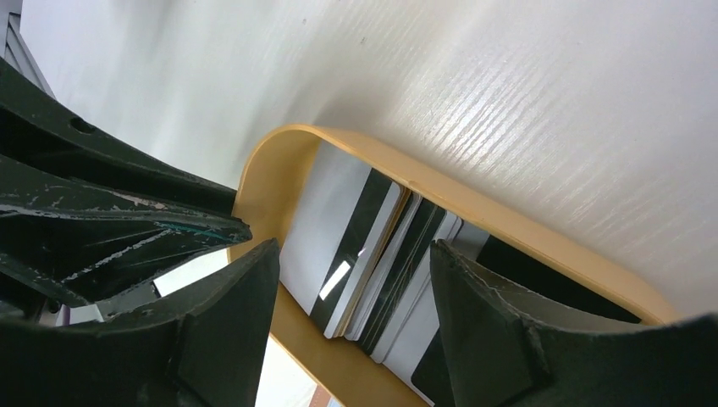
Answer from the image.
From the camera's point of view, which is nearer: the spot at x=546, y=317 or the spot at x=353, y=69? -> The spot at x=546, y=317, by the look of it.
For this image, determine the depth of the spot at x=301, y=51. No need to be exact. -> Roughly 20 cm.
Tell which is farther away: the spot at x=268, y=262 or the spot at x=489, y=302. -> It's the spot at x=268, y=262.
Judging from the image, how far is the spot at x=353, y=69 from the spot at x=301, y=51? No need to be exact. -> Somewhere around 4 cm.
In terms of distance to the camera, which is greater: the spot at x=383, y=369 or the spot at x=229, y=40? -> The more distant is the spot at x=229, y=40.
Tell me how far it is between the spot at x=268, y=262 and the spot at x=546, y=317. No need to be exact. -> approx 9 cm
